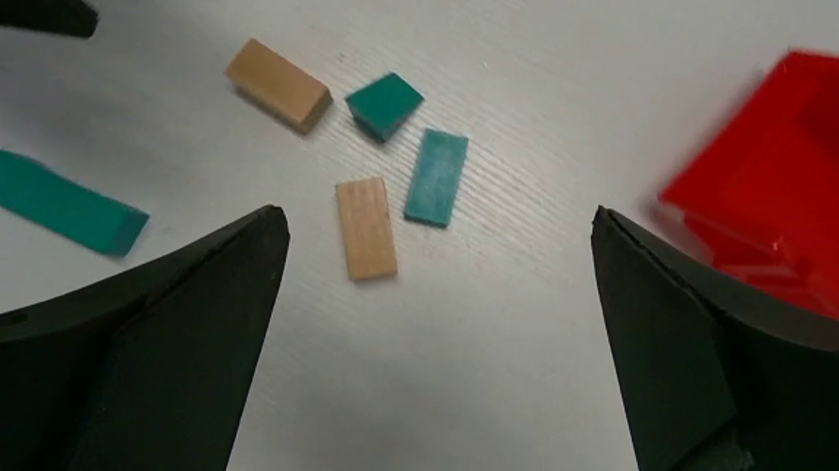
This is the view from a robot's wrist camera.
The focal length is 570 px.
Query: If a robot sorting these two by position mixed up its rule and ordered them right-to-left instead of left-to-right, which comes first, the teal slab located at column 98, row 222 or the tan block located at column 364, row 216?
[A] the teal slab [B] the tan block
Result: [B]
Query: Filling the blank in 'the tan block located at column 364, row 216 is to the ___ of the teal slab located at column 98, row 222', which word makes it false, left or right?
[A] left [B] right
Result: [A]
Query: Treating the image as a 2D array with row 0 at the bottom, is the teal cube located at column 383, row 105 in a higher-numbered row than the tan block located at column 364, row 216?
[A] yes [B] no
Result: [A]
